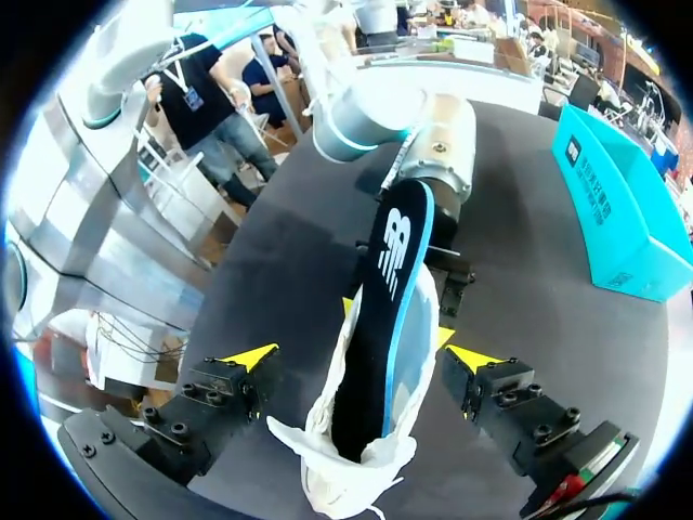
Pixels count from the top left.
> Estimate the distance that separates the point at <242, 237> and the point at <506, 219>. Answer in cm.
46.3 centimeters
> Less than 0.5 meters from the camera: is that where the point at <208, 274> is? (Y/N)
N
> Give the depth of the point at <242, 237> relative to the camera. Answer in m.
0.391 meters
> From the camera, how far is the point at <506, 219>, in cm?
29.9 centimeters
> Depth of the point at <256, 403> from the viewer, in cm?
7.8 centimeters
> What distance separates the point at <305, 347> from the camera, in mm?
273 millimeters
